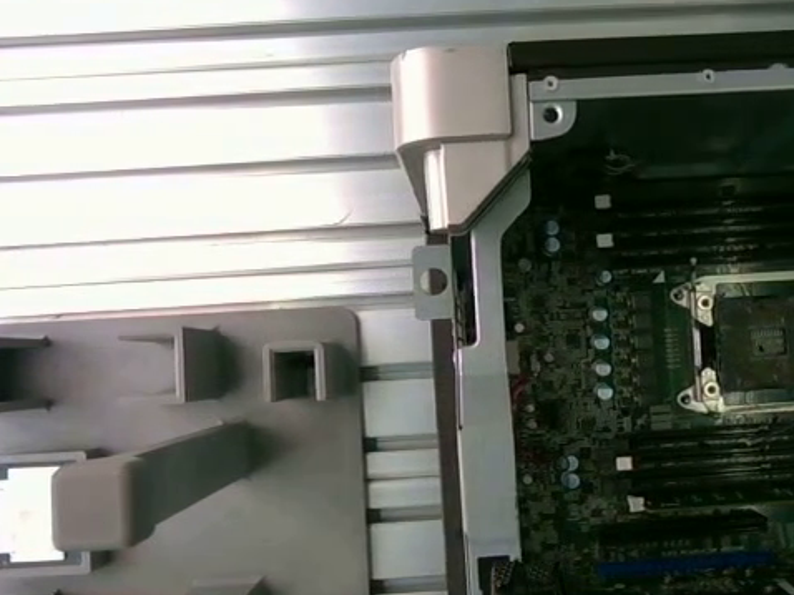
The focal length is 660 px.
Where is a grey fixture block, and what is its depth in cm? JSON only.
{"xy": [113, 497], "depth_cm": 22.3}
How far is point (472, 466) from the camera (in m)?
0.200
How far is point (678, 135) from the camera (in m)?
0.271
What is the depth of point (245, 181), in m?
0.372
